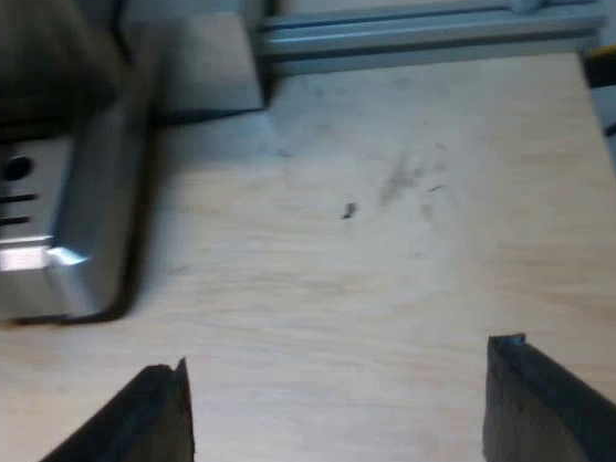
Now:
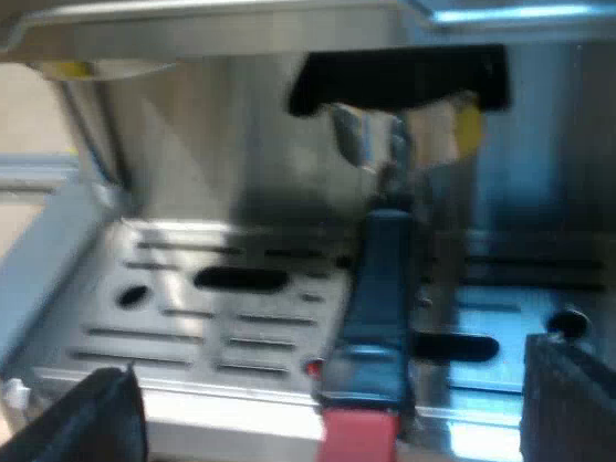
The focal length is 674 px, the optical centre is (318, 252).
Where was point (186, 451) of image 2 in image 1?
out of view
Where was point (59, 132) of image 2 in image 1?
out of view
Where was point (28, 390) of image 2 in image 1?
out of view
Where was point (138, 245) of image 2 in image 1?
out of view
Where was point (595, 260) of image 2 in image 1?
[63, 108]
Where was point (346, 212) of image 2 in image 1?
out of view
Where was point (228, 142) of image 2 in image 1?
out of view
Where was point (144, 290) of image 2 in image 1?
out of view
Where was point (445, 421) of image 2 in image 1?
out of view
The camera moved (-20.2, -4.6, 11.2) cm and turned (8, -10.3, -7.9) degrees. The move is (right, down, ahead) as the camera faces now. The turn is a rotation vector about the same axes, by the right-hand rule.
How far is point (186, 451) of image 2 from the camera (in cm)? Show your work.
Match in image 1: out of view, so can't triangulate
Estimated depth ≈ 32.3 cm
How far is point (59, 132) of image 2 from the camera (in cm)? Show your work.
Match in image 1: out of view, so can't triangulate
Estimated depth ≈ 60.9 cm
